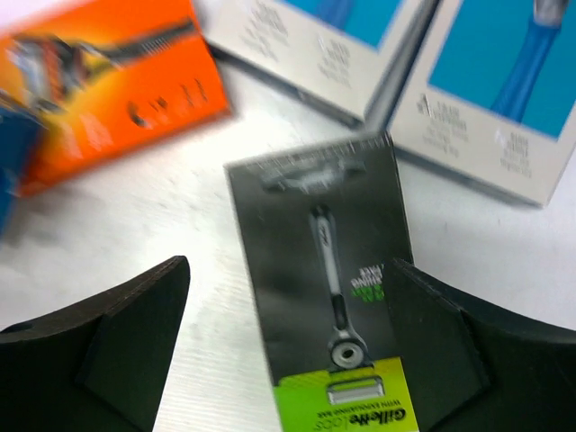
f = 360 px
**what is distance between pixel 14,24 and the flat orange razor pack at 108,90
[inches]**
The distance of pixel 14,24 from the flat orange razor pack at 108,90 is about 3.4 in.

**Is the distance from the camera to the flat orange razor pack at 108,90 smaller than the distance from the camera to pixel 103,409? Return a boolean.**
false

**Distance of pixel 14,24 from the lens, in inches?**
In camera coordinates, pixel 14,24 has a depth of 9.6 in.

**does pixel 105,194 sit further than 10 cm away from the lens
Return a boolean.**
true

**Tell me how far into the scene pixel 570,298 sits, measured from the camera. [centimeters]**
Looking through the camera, pixel 570,298 is about 25.7 cm away.

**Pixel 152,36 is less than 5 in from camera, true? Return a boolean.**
false

